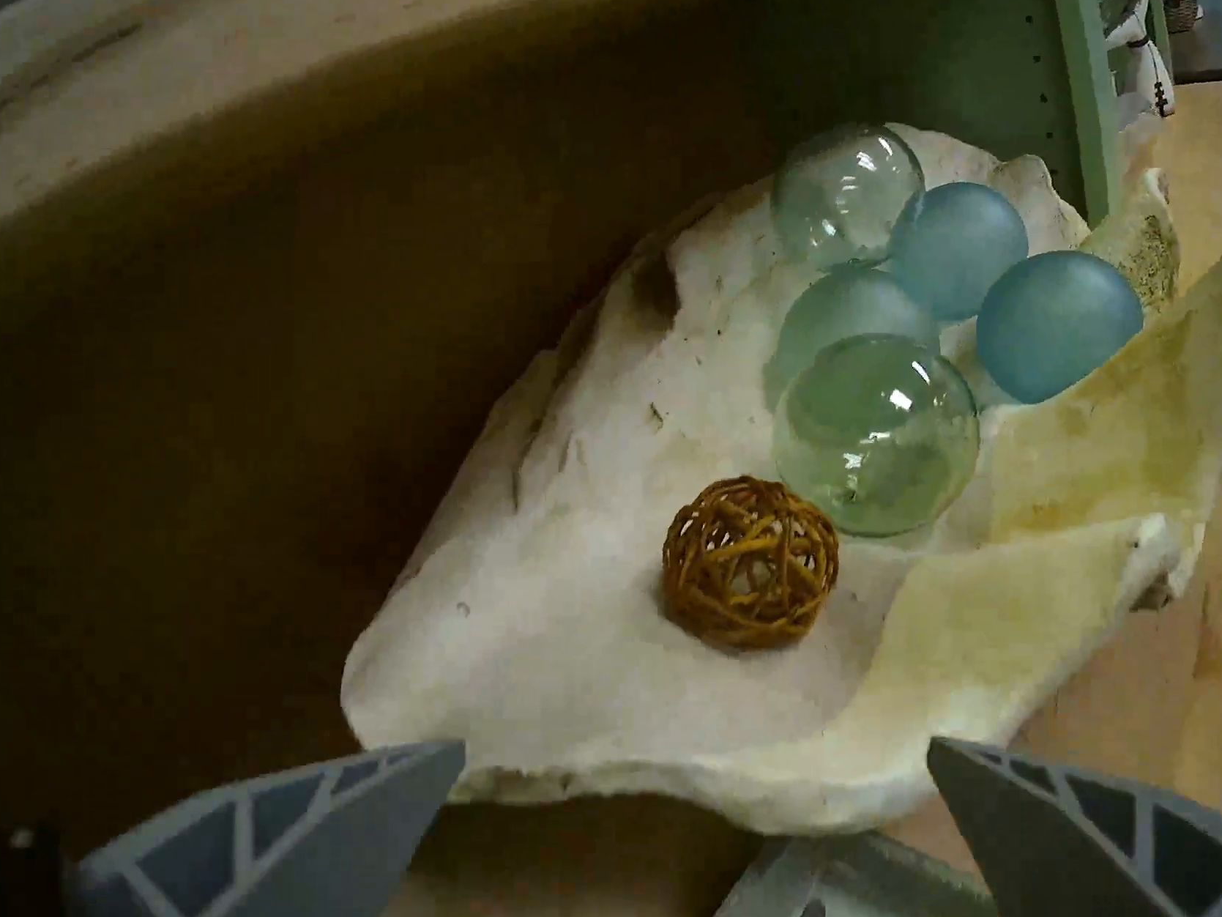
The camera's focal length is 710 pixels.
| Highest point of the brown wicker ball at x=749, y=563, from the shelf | 14.9 centimetres |
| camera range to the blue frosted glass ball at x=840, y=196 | 43.3 centimetres |
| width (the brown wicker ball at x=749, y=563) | 7.2 centimetres |
